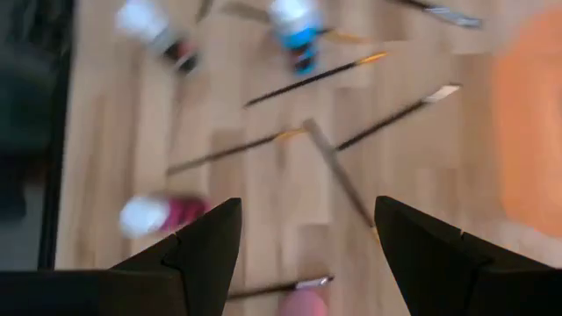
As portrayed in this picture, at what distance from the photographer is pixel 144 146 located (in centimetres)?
32.6

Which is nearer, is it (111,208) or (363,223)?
(363,223)

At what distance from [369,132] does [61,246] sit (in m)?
0.367

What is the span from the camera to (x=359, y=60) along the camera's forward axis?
30.5 centimetres

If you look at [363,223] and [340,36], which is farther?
[340,36]

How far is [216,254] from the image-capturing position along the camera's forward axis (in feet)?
0.252

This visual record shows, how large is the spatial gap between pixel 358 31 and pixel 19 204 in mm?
442

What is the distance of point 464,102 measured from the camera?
0.287 meters

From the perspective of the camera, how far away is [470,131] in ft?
0.929

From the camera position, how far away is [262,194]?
0.300 m

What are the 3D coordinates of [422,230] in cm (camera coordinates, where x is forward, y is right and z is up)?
(7.7, 3.6, -1.9)

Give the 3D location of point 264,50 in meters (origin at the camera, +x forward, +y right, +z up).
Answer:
(0.320, -0.025, 0.121)

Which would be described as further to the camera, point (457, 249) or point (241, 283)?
point (241, 283)

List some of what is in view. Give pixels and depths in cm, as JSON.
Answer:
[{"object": "magenta bottle", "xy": [162, 215], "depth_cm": 24.1}]

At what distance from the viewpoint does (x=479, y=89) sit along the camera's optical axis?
287 mm

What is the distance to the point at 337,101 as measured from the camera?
303mm

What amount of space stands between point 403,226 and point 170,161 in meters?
0.286

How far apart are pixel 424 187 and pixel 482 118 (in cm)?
9.1
